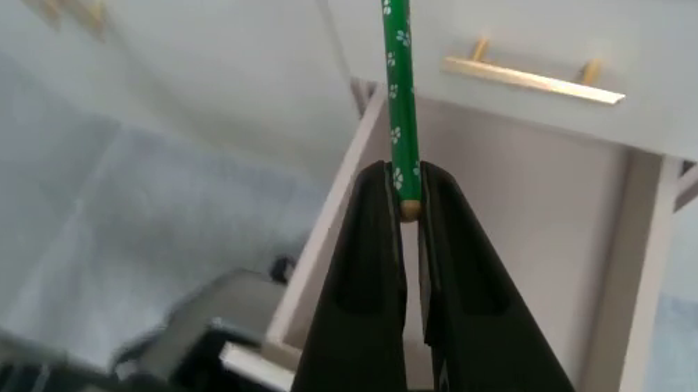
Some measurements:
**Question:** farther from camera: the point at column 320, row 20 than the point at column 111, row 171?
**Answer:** Nope.

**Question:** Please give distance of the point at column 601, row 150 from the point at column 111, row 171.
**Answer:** About 119.7 centimeters.

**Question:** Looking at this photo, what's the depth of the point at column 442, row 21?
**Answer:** About 36.3 centimeters.

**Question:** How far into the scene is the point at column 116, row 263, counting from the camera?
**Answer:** About 119.3 centimeters.

